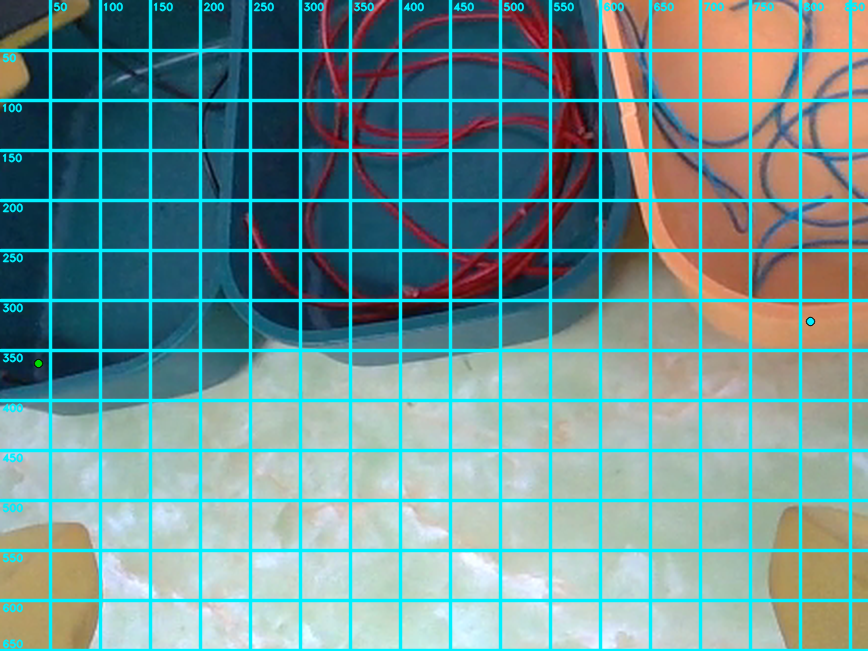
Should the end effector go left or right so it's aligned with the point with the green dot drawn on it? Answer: left
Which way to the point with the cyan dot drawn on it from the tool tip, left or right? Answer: right
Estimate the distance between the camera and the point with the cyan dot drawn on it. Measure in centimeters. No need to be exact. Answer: 23
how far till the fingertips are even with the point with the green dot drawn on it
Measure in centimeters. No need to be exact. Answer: 27
